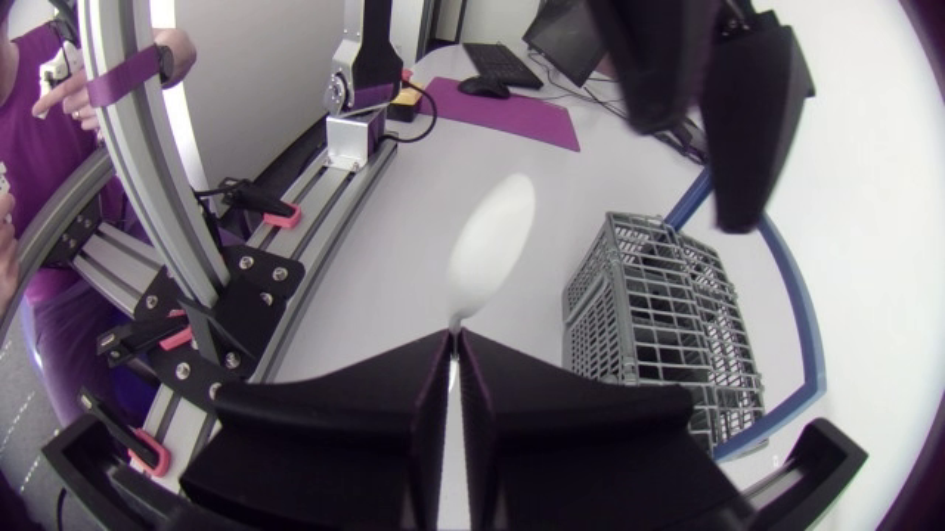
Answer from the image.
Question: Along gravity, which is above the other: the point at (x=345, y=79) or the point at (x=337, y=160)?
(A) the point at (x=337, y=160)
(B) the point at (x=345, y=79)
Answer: B

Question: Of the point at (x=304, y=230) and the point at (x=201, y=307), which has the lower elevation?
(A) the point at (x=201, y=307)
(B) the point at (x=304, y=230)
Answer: B

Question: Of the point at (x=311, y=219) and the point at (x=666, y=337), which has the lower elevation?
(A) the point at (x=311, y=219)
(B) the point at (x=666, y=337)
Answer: A

